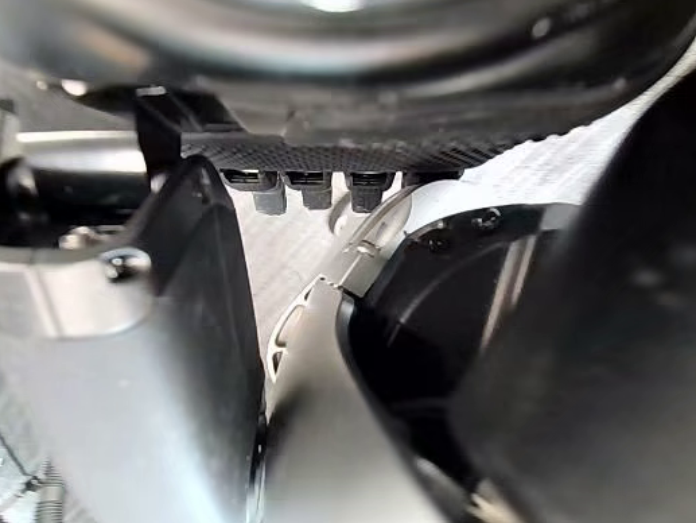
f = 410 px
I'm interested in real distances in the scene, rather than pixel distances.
How much distance lies between the point at (440,86) and the point at (245,491), point to point?
=> That's roughly 0.070m.
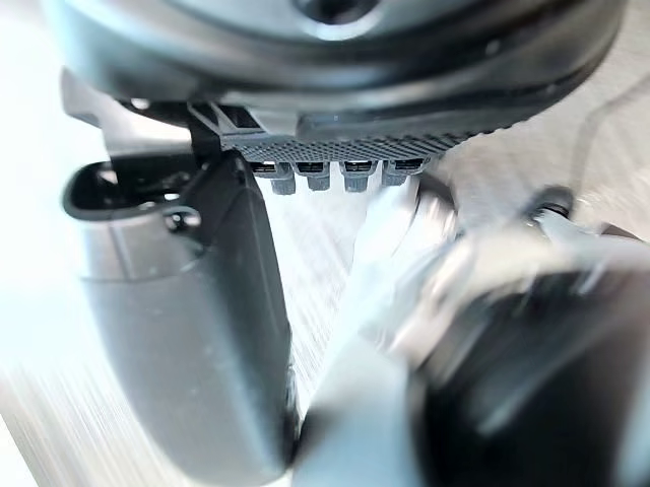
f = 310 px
How much distance lies between the point at (462,307) and the point at (505,166), point to point?
=> That's roughly 0.546m.
